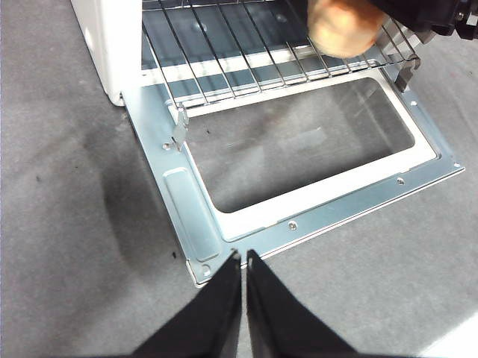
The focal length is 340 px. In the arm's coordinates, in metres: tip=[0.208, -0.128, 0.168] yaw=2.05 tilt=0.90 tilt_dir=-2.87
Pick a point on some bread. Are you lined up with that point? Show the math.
Bread: at (340, 27)
Spot straight below the gripper: (196, 308)
Offset right in the picture ≈ 0.097 m
Offset up in the picture ≈ 0.218 m
Picture right, in the arm's axes = (cos(yaw), sin(yaw)) = (cos(2.05), sin(2.05)) = (-0.461, 0.887)
Picture up, in the arm's axes = (-sin(yaw), cos(yaw)) = (-0.887, -0.461)
Move = offset right × picture right + offset up × picture up = 0.097 × (-0.461, 0.887) + 0.218 × (-0.887, -0.461) = (-0.238, -0.014) m
Goal = tip + move = (0.208, -0.128) + (-0.238, -0.014) = (-0.030, -0.142) m
Length of the move = √((-0.238)² + (-0.014)²) = 0.238 m
Lined up (within 0.02 m)? 0.238 ≥ 0.02, so no
